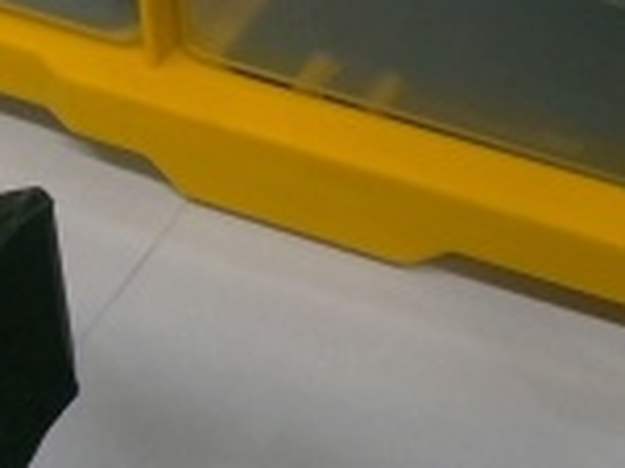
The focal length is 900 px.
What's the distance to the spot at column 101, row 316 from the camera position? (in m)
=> 0.169 m
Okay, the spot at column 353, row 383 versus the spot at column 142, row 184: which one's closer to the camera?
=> the spot at column 353, row 383
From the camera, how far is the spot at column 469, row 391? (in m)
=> 0.158 m
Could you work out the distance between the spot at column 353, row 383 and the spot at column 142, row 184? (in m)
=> 0.065 m
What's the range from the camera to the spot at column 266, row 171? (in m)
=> 0.173 m
